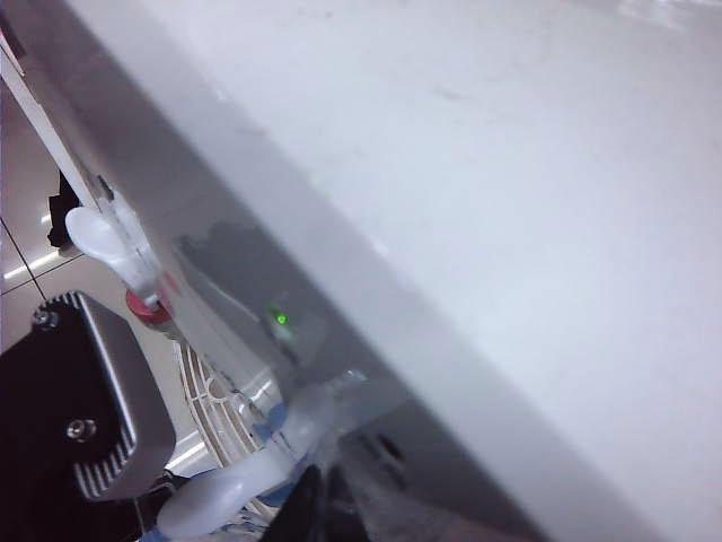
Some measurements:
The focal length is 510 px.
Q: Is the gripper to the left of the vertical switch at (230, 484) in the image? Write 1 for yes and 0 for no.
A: 0
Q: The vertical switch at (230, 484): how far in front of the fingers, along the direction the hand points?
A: 58 mm forward.
